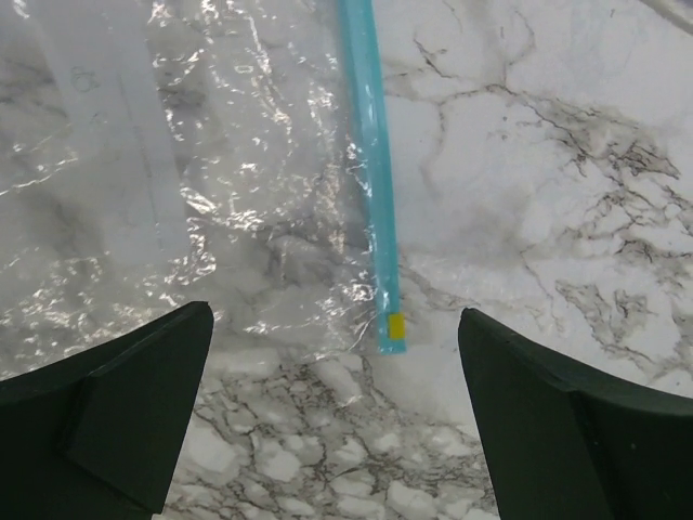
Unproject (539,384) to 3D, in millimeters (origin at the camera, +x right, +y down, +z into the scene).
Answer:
(39, 24, 86)

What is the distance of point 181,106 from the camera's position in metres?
0.226

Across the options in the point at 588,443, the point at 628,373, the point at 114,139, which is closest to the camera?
the point at 588,443

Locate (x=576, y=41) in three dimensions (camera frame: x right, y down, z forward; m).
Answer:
(0.131, -0.129, 0.242)

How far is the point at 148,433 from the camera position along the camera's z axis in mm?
104

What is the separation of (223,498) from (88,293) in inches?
5.96

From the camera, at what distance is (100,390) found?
0.274ft

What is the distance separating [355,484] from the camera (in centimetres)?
27.4

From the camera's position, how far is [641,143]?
0.256 m

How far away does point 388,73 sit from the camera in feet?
0.767

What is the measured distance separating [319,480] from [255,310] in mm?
120

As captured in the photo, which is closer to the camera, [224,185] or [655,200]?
[224,185]

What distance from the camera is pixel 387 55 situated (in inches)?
9.14

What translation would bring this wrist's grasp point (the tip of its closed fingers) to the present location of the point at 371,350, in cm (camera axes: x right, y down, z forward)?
(2.0, 3.3, 11.0)

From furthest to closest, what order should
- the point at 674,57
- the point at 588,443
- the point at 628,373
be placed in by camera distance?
the point at 628,373 > the point at 674,57 > the point at 588,443

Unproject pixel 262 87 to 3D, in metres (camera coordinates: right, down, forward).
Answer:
(-0.047, -0.096, 0.228)

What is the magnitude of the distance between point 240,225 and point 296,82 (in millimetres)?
84

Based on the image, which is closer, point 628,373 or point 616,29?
point 616,29

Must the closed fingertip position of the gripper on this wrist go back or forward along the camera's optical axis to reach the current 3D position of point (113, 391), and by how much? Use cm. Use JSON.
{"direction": "back", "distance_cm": 6.1}

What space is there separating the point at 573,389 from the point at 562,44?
23.5 centimetres

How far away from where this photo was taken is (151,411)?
0.345ft

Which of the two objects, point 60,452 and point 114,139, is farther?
point 114,139

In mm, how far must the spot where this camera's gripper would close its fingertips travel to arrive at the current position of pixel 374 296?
107

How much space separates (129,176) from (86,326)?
0.294 ft

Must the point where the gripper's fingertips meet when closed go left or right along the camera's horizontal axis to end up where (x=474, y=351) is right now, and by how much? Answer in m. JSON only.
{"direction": "right", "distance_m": 0.045}

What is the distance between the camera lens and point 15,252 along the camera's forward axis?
0.229 meters

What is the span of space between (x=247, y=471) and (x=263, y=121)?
0.211 m
